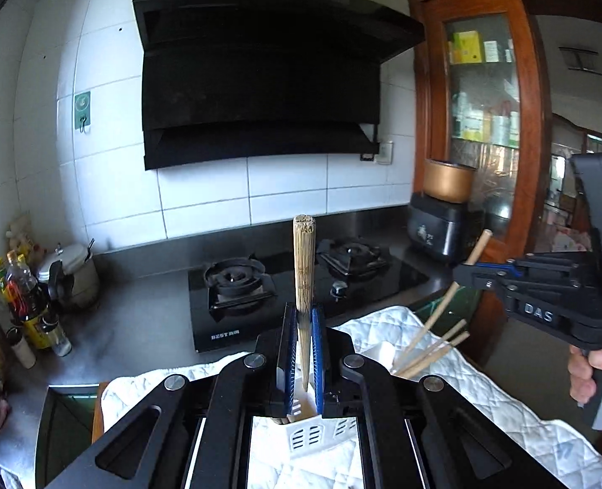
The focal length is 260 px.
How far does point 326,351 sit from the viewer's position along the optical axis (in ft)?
0.28

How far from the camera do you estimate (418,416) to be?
0.06 meters

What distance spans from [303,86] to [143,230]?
29.92 inches

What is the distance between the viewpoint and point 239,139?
30.96 inches

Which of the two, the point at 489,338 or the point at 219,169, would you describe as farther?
the point at 489,338

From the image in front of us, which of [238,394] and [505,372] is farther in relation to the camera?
[505,372]

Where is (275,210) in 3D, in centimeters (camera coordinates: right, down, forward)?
(-9.8, -13.4, 100.1)

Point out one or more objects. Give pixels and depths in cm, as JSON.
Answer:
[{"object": "white slotted utensil holder", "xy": [311, 432], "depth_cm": 25.5}, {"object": "bamboo chopstick", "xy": [305, 267], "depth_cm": 10.4}]

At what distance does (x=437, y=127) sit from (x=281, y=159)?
30.89 inches

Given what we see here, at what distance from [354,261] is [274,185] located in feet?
1.35

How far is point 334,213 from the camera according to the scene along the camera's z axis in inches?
43.68

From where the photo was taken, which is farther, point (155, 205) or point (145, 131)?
point (155, 205)

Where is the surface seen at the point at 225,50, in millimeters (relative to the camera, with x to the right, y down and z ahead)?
(-241, -612, 620)

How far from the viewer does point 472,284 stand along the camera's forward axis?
174 mm

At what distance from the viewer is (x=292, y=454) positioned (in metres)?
0.28

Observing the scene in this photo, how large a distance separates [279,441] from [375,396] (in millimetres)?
289

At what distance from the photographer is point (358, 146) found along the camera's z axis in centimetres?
96.5

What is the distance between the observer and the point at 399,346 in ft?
1.66
